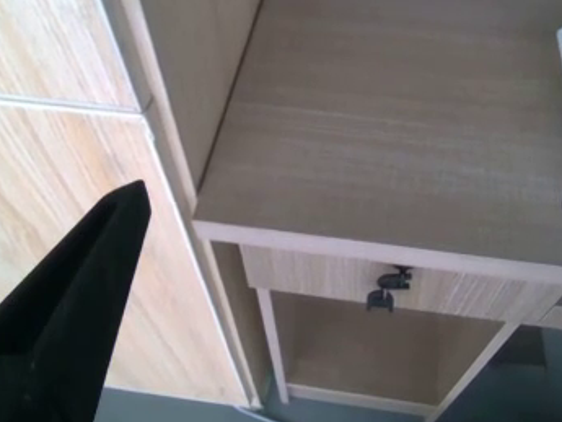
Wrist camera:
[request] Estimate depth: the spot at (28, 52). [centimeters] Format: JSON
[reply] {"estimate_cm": 31.2}
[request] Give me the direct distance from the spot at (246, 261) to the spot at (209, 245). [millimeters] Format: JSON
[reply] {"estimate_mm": 40}
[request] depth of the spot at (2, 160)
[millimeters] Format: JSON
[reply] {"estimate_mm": 409}
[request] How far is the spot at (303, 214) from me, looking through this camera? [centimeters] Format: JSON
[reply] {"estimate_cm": 42.6}
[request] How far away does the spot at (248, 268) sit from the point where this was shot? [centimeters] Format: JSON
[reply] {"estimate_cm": 51.6}
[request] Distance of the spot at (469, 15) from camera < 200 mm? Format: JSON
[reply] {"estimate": false}
